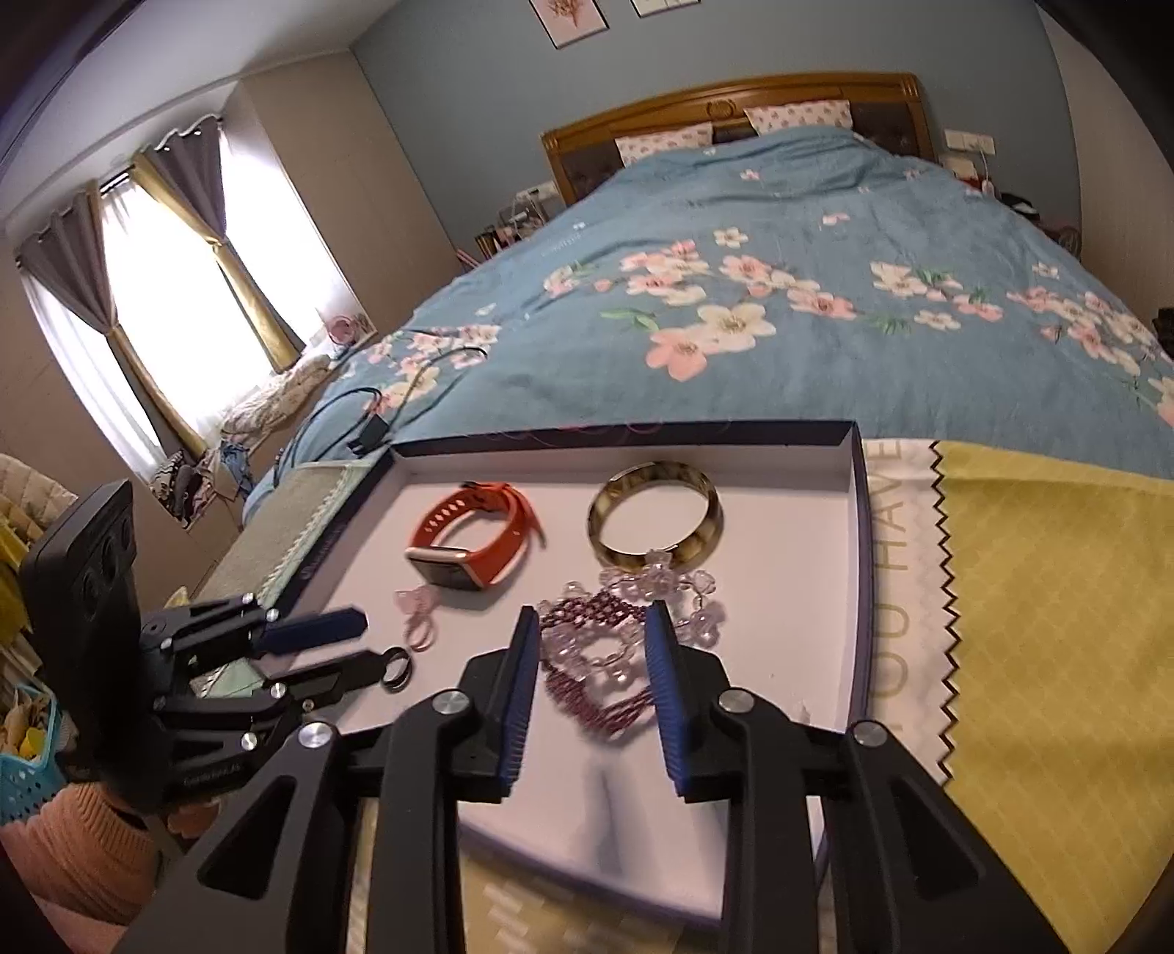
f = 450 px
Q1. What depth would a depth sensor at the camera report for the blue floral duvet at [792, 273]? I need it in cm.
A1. 55.1 cm.

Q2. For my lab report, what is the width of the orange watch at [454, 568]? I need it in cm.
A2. 6.7 cm.

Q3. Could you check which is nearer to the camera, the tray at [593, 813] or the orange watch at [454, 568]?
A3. The tray.

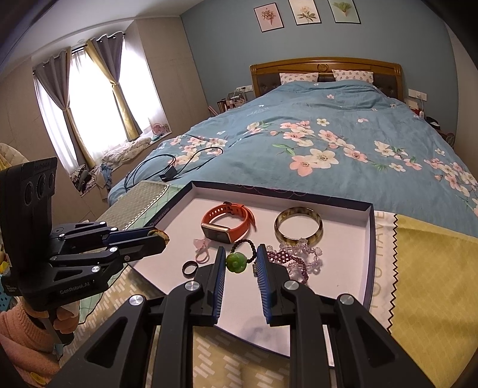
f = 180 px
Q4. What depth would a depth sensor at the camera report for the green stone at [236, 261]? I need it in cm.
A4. 12.2 cm.

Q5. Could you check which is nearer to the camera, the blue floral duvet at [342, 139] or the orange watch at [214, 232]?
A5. The orange watch.

